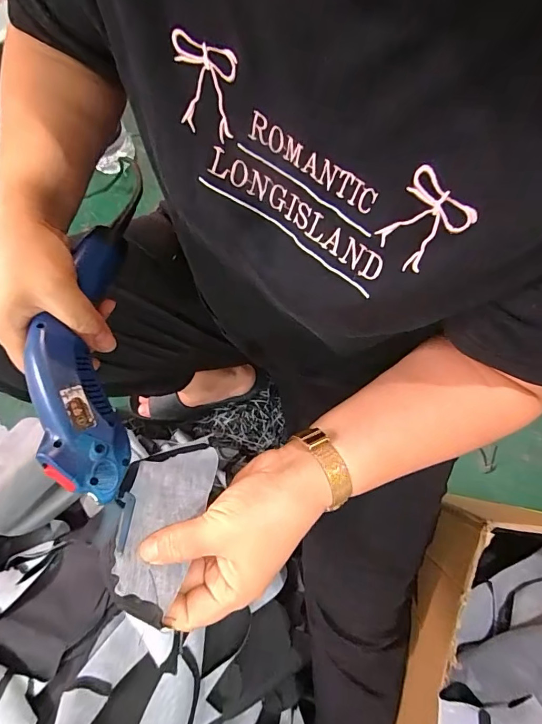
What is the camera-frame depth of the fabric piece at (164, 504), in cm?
27.7
